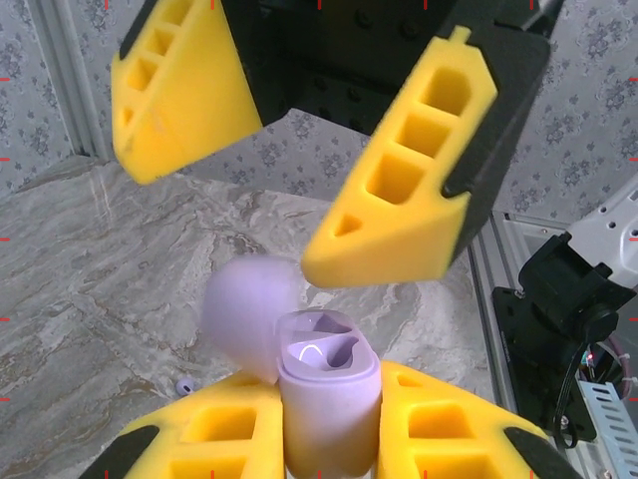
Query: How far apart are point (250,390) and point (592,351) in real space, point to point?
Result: The distance is about 51 centimeters.
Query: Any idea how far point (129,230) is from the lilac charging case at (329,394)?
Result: It comes to 57 centimeters.
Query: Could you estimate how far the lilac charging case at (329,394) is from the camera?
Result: Maybe 7 centimeters.
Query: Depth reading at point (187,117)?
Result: 13 centimeters or so.
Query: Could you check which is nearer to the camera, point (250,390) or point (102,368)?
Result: Point (250,390), by the look of it.
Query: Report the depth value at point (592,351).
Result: The camera is 45 centimeters from point (592,351).
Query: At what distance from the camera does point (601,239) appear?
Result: I'd estimate 33 centimeters.
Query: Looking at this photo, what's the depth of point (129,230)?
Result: It's roughly 56 centimeters from the lens.
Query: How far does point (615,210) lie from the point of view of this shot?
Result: About 32 centimeters from the camera.
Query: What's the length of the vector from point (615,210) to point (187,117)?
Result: Estimated: 34 centimeters.
